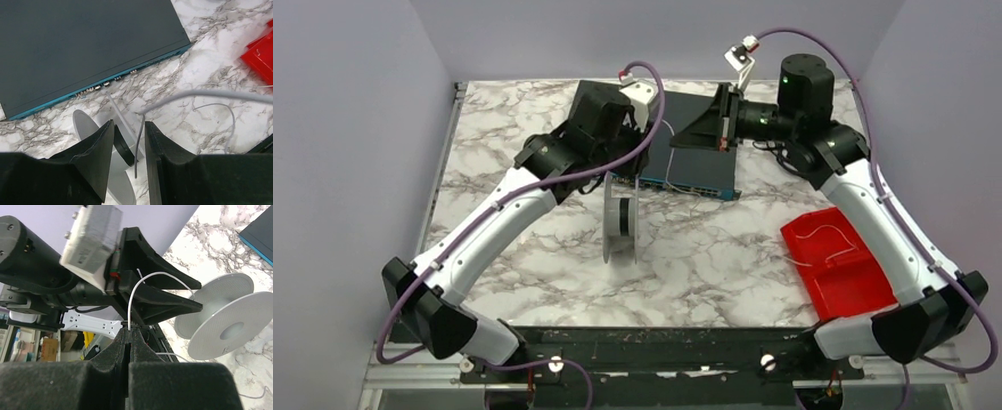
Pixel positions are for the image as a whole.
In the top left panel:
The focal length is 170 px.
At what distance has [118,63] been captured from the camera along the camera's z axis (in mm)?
378

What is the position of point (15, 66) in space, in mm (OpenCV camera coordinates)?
(-267, -83, 361)

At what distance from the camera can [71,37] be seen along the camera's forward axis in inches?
14.73

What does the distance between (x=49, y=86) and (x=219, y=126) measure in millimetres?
422

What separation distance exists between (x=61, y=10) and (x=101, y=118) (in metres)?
0.264

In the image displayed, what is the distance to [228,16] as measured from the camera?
1.480ft

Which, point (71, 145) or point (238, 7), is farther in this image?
point (238, 7)

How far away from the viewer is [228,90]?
43.7 centimetres

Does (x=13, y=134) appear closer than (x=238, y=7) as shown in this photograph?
Yes

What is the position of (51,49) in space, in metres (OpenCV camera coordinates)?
(-0.192, -0.122, 0.369)

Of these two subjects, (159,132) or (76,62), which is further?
(76,62)

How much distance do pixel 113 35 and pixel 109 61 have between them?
63mm

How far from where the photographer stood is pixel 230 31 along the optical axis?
1.472 feet

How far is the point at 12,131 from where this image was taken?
39.2 cm

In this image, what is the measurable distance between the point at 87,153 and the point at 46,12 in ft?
1.368

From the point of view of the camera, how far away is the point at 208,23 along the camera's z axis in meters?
0.446

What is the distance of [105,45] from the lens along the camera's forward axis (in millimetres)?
379
